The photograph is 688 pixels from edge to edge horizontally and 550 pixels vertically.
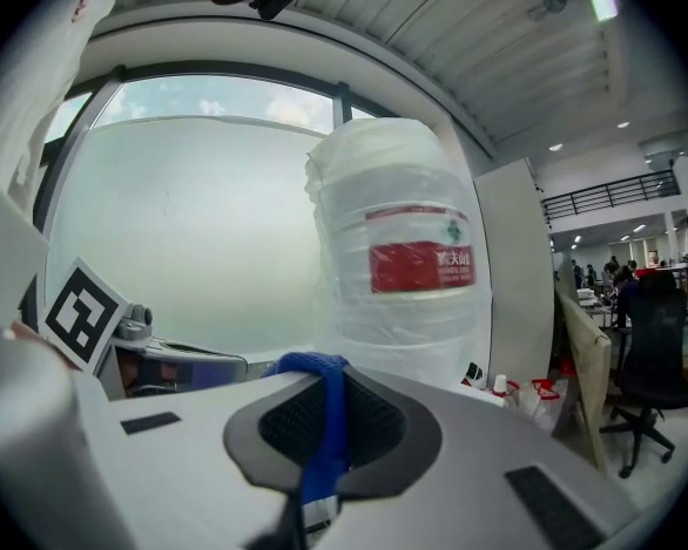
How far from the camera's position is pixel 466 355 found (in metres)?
0.197

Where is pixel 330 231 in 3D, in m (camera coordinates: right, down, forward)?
(-0.018, -0.058, 0.231)

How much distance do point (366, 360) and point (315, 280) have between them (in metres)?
0.667

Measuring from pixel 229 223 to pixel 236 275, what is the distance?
0.226m

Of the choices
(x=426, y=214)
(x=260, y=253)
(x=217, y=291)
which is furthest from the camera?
(x=260, y=253)

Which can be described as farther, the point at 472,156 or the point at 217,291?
the point at 472,156

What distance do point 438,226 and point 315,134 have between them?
110.3 cm

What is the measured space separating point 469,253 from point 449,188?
0.091 meters

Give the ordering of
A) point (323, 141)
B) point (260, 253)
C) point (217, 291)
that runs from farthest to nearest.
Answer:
point (260, 253) > point (217, 291) > point (323, 141)

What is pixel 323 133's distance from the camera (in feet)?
3.062

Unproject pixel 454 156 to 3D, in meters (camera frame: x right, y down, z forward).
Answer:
(0.943, -1.019, 1.212)

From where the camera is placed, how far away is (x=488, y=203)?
1.022 m

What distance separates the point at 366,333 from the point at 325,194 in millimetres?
189

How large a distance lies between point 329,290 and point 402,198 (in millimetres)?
149

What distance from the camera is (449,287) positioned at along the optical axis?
0.186 meters

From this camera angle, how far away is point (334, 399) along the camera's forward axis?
0.090 m

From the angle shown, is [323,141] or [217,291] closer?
[323,141]

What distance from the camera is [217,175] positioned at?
649 millimetres

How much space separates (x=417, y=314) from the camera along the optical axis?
182 mm

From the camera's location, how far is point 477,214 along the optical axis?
110.9 cm

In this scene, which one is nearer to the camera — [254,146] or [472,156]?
[254,146]

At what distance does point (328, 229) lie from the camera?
23.4cm

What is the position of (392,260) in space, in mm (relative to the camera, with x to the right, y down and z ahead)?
(54, -16, 192)
